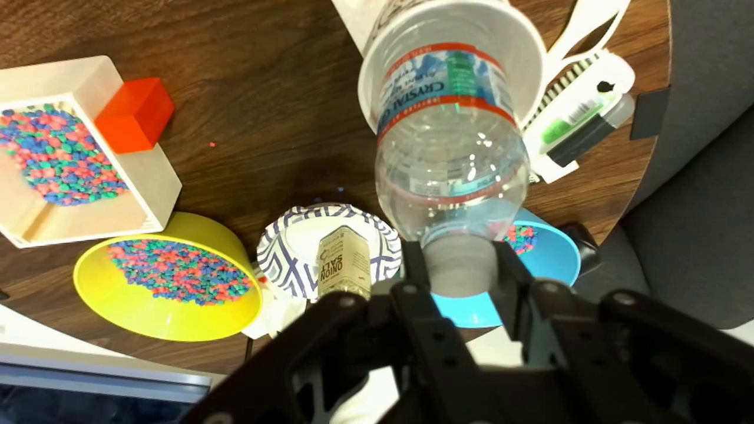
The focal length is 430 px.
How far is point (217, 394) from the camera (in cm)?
8.6
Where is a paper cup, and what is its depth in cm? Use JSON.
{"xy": [516, 47], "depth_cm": 19.5}
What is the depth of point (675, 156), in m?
1.370
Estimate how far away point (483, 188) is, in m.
0.160
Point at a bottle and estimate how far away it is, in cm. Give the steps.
Pixel: (451, 165)
Endpoints: (376, 176), (521, 137)
Apparent span = √((521 − 376)² + (176 − 137)²) = 150 px
Actual span ≈ 5.9 cm
Depth = focal length × actual span ÷ apparent span = 430 × 5.9 ÷ 150 = 16.9 cm
